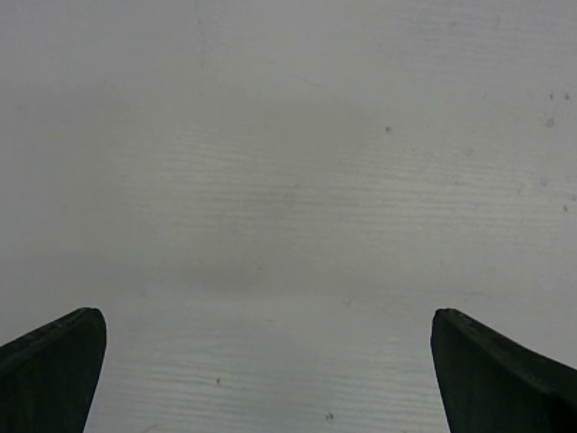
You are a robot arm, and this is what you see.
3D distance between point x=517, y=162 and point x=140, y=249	0.20 meters
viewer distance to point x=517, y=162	0.28 meters
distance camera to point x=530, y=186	0.28 meters
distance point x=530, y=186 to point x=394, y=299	0.09 meters
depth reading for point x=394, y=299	0.28 meters
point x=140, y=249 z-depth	0.29 meters
